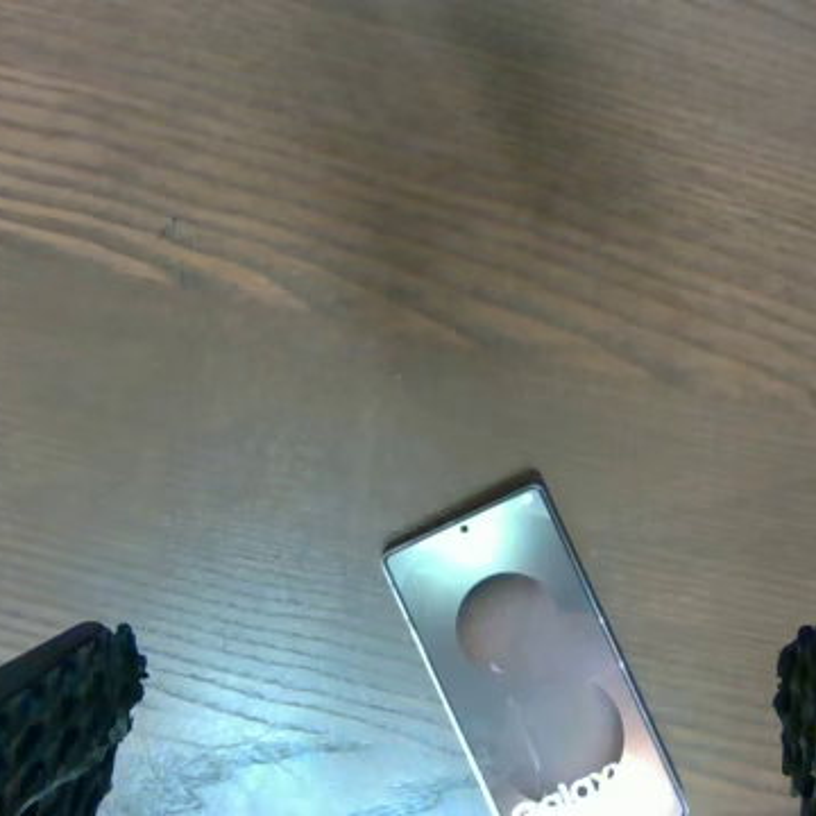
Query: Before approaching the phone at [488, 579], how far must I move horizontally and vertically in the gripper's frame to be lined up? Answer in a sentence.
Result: The alignment correction needed for the phone at [488, 579] in the end effector's frame is 0.5 in right and 5.6 in down.
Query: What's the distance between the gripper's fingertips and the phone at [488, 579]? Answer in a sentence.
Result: The gap between the jaw tips and the phone is about 9.4 in.
